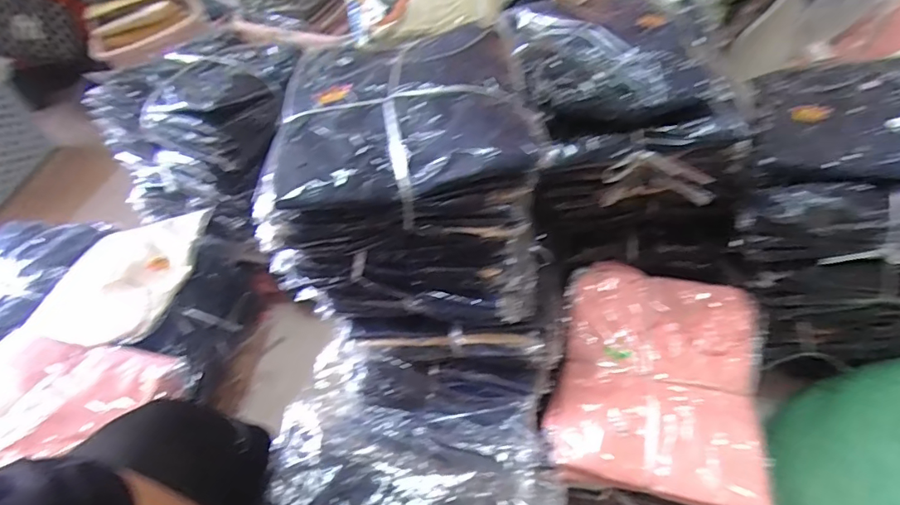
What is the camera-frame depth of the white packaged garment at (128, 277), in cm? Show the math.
Edge pixels: (24, 326), (209, 210)
Actual size across the line of sight ≈ 33.8 cm
Size in the image = √((209 − 24)² + (326 − 210)²) = 218 px
Focal length ≈ 480 px
Distance from the camera = focal length × actual size ÷ size in the image = 480 × 33.8 ÷ 218 = 74.4 cm
